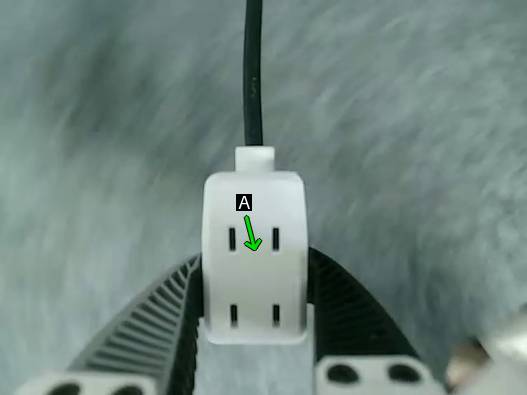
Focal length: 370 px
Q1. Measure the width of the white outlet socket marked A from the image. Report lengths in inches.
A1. 1.2

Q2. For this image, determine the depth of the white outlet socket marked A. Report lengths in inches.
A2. 4.2

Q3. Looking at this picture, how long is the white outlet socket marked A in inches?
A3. 2.3

